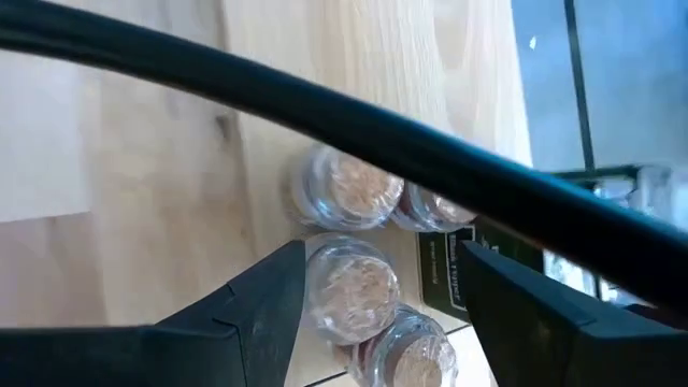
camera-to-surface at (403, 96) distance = 0.204m.
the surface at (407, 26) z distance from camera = 0.207m.
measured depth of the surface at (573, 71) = 1.626m.
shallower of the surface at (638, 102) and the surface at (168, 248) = The surface at (168, 248).
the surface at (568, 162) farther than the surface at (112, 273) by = 1.392m.
